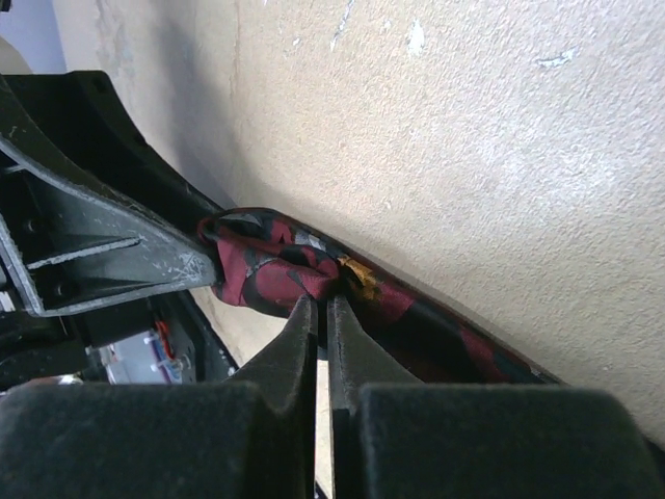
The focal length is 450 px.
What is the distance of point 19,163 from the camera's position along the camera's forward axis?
169mm

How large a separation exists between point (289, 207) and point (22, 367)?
26.0 centimetres

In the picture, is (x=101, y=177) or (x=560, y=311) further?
(x=101, y=177)

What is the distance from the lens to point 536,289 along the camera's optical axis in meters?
0.10

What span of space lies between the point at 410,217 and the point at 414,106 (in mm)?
31

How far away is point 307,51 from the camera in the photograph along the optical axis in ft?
0.48

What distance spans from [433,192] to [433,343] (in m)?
0.04

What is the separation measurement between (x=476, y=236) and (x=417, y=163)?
2.6 cm

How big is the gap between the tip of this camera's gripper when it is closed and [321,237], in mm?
27

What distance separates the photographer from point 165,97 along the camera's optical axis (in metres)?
0.27

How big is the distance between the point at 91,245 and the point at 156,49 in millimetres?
131

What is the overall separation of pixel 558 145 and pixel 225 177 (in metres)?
0.17

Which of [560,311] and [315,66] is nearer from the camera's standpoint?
[560,311]

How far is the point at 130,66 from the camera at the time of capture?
303mm

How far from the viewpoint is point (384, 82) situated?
0.12 m

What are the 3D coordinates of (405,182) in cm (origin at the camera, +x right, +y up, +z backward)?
(2.1, 1.9, -12.8)

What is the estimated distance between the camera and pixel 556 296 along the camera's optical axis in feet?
0.33

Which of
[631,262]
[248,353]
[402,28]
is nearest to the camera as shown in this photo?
[631,262]

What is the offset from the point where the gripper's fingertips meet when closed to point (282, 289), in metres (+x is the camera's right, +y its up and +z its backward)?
(-0.015, 0.004, -0.010)

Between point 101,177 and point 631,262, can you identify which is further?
point 101,177

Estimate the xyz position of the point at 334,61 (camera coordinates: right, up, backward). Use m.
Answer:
(0.000, 0.057, -0.138)

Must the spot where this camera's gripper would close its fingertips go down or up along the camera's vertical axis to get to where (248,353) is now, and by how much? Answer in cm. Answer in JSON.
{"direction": "down", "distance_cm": 4.7}

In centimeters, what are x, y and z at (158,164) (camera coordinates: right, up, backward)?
(-8.4, 4.1, -21.7)

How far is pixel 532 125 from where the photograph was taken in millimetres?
94

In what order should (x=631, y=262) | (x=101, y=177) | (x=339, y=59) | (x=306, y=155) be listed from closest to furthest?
(x=631, y=262)
(x=339, y=59)
(x=306, y=155)
(x=101, y=177)

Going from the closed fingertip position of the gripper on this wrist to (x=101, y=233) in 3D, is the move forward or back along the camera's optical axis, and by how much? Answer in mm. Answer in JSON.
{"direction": "forward", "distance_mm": 36}

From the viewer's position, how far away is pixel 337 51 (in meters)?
0.14
